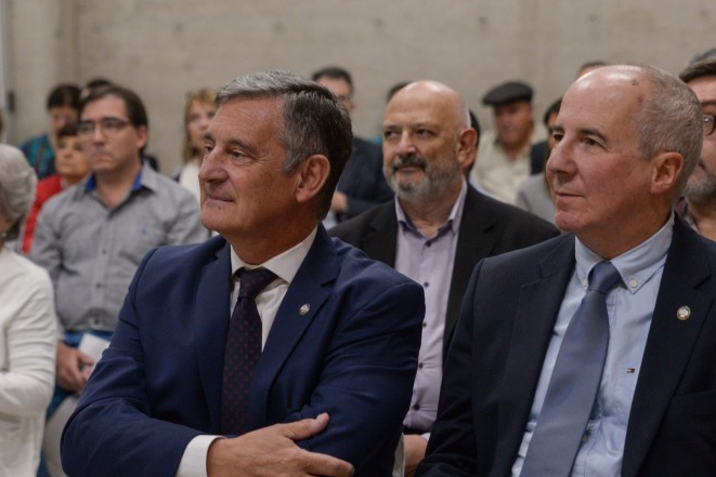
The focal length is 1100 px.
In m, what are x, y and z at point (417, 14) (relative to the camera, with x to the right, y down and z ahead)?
(0.41, -1.55, 7.64)

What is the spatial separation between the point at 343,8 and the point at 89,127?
359 cm

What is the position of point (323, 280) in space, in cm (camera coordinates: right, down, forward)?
(-7, 8, 209)

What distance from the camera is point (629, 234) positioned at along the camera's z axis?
2.04 metres

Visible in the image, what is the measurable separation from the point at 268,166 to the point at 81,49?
21.3 feet

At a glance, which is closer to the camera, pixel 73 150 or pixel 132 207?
pixel 132 207

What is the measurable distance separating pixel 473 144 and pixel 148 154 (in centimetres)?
488

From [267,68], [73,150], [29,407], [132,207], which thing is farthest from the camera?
[267,68]

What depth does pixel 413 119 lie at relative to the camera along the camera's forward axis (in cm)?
345

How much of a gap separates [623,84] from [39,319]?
79.1 inches

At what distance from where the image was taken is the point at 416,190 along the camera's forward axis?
329 cm

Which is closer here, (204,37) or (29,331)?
(29,331)

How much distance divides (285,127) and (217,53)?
6.01 metres

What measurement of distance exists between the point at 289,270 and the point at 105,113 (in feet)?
8.45

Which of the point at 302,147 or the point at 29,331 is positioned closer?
the point at 302,147

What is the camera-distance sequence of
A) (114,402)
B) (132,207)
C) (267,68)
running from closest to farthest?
(114,402), (132,207), (267,68)

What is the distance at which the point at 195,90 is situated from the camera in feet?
26.2

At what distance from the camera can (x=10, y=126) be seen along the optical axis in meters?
8.03

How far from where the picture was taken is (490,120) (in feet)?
25.4

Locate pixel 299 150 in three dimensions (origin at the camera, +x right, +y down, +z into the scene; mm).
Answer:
(-112, -168, 2105)

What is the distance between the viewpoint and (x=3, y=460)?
10.5ft

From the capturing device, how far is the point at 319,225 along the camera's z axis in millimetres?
2216

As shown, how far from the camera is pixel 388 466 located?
2.11 metres
